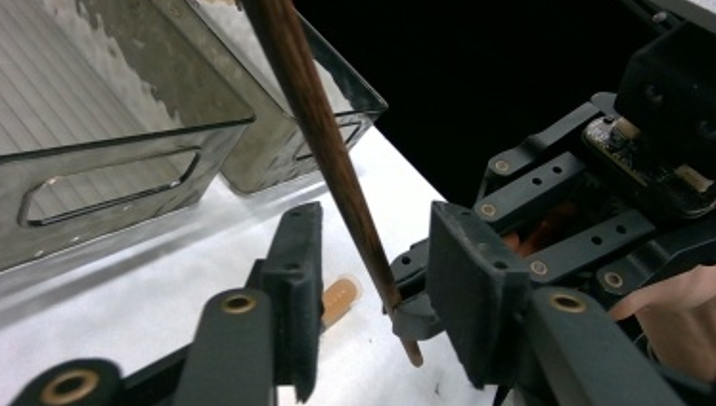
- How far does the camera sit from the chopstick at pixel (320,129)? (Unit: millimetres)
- 64 mm.
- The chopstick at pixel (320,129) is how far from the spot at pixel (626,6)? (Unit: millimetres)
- 977 mm.
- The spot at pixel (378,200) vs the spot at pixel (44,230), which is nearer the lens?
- The spot at pixel (44,230).
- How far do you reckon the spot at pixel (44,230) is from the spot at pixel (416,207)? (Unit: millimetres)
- 352 mm.
